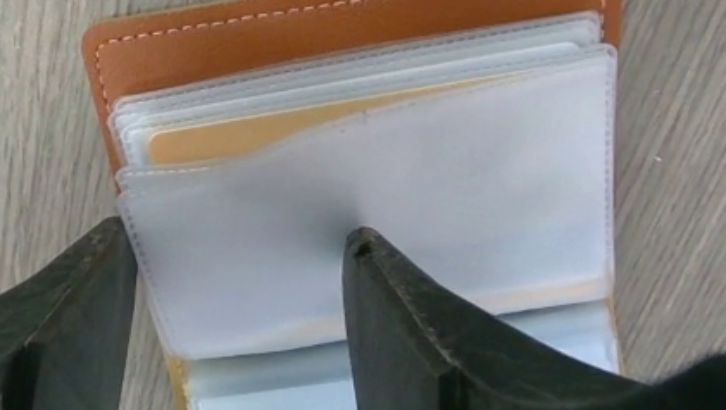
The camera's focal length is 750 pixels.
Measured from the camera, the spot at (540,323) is seven inches away.
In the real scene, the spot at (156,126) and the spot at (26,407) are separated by three inches, point to point.
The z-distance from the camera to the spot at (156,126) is five inches.
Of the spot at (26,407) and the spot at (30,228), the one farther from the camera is the spot at (30,228).
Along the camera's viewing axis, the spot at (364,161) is six inches out.
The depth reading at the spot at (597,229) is six inches.
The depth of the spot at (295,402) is seven inches.
